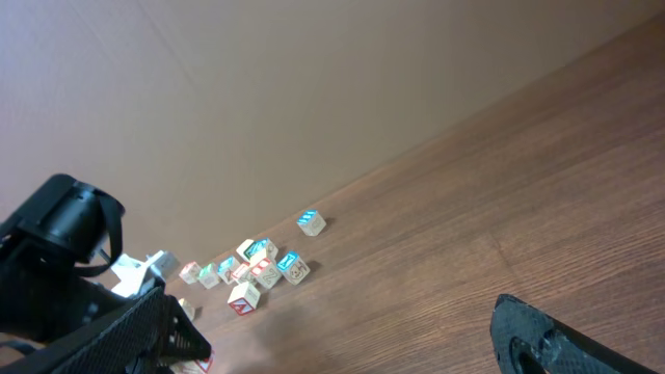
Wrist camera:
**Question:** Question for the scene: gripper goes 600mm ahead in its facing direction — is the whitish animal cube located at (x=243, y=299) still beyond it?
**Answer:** nope

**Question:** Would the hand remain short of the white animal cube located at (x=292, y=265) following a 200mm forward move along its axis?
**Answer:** yep

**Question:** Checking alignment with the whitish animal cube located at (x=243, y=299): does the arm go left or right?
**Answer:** left

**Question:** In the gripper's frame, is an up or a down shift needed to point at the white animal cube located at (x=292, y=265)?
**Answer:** down

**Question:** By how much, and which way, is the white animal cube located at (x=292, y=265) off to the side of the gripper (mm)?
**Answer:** left by 52mm

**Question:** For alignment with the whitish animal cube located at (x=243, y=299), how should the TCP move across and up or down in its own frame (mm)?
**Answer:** left by 120mm; down by 264mm

